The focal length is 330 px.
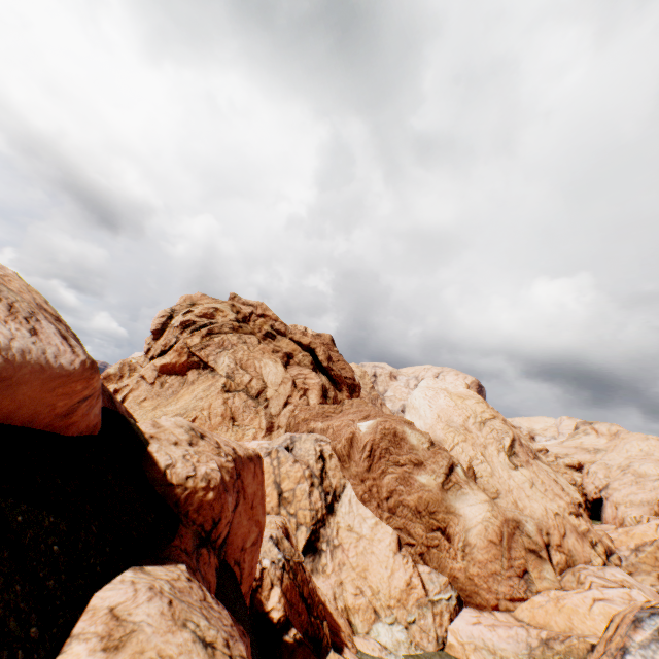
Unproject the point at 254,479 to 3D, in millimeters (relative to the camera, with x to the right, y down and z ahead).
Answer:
(-2344, 4703, 10344)

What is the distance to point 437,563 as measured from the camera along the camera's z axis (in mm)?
24297

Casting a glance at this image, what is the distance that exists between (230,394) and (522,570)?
97.5 ft

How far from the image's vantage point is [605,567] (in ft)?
83.9

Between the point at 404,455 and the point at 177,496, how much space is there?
2515 cm

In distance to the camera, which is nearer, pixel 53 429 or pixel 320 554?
pixel 53 429

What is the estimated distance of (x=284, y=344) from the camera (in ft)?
158

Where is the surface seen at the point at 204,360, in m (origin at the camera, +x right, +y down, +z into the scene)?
(-14.93, 3.75, 39.31)

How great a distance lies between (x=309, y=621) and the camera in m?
15.7

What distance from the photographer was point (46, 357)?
447 centimetres

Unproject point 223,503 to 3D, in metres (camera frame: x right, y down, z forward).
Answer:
(-2.33, 3.83, 7.27)

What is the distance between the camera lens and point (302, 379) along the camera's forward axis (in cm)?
4388

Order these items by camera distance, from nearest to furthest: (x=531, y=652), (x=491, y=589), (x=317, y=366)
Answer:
(x=531, y=652) < (x=491, y=589) < (x=317, y=366)

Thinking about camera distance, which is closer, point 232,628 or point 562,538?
point 232,628

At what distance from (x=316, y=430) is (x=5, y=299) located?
100.0 feet

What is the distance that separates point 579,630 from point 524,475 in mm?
12977

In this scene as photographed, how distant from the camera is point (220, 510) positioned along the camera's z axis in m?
7.11

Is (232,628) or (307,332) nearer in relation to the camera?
(232,628)

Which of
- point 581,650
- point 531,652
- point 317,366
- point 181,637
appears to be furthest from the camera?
point 317,366

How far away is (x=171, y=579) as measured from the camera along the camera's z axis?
4.20 meters

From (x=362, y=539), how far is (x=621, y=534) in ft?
135

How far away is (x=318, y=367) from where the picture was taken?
50562mm

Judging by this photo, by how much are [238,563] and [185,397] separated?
30.2 meters
